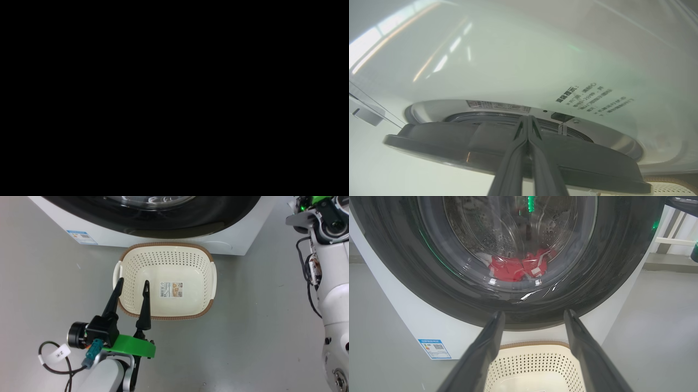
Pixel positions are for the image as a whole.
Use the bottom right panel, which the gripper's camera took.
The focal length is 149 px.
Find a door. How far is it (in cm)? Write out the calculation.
Pixel: (619, 258)
Edges: (377, 255), (643, 255)
Size in the image = 643 - 377 = 266 px
True size ≈ 45.0 cm
Depth = focal length * true size / size in the image = 149 * 45.0 / 266 = 25.2 cm
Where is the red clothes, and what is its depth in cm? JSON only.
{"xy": [518, 268], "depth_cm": 37.6}
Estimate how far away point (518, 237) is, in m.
0.350
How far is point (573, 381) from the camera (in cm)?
42.6
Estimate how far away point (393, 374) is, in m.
0.455
